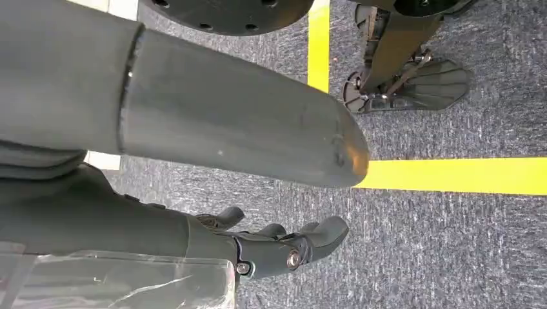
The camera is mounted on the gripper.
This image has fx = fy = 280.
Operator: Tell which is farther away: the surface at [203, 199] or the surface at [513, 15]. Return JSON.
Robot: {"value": "surface at [203, 199]"}
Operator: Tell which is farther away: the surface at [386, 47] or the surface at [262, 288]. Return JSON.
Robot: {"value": "surface at [262, 288]"}
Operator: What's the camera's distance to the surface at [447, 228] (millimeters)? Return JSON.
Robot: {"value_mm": 547}
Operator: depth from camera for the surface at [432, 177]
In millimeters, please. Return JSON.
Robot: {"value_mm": 569}
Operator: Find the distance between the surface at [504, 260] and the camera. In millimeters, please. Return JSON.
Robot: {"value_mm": 493}
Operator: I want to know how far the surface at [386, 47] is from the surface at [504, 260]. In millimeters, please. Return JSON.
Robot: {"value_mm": 445}
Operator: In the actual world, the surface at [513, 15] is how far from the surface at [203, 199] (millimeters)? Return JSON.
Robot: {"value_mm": 951}
